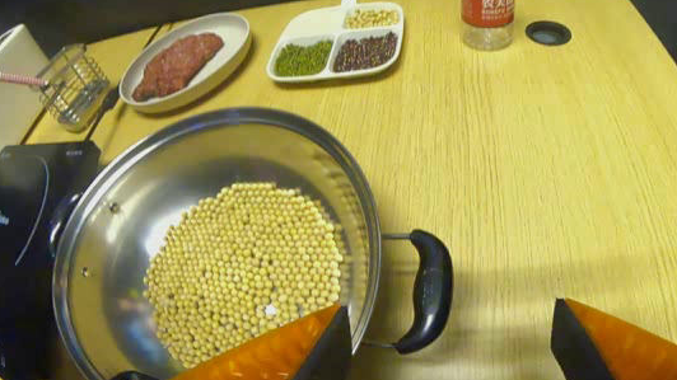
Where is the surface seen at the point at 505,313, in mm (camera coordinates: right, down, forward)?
(103, 95, 239)

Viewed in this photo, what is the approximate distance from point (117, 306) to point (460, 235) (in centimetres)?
29.6

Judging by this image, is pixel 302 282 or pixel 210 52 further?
pixel 210 52

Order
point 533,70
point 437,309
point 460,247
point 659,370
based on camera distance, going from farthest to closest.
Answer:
point 533,70
point 460,247
point 437,309
point 659,370

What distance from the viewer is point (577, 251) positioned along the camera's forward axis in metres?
0.247

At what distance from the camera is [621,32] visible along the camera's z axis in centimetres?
36.8

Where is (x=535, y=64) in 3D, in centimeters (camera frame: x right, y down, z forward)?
(20.4, -15.1, 37.3)

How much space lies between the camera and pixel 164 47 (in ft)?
1.945

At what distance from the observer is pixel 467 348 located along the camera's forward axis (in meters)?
0.234

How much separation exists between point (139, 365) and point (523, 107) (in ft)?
1.382

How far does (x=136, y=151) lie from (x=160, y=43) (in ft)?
1.157

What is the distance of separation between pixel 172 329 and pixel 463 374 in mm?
220

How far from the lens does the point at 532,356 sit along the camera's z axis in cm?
21.6

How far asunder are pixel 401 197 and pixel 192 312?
20.1 centimetres

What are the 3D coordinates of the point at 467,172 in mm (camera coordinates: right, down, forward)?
(104, -16, 317)

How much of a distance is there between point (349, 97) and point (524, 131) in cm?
18.6

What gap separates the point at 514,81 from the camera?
0.365 meters

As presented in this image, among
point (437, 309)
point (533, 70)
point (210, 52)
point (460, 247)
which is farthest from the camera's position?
point (210, 52)

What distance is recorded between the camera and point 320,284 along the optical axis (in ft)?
0.933

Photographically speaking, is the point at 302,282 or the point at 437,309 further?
the point at 302,282

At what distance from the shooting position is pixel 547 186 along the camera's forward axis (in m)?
0.285

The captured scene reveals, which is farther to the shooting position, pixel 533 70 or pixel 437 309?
pixel 533 70

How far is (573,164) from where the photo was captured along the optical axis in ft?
0.947
